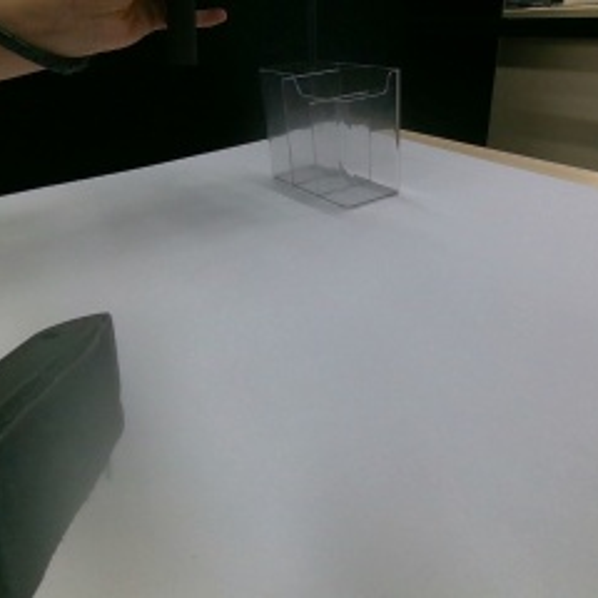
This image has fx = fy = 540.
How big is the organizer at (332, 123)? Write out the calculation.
True size: about 12.5 cm
Edges: (330, 63), (330, 203)
Apparent size = 203 - 63 = 140 px
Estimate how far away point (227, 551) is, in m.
0.179
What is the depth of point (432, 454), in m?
0.207
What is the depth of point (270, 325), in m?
0.298
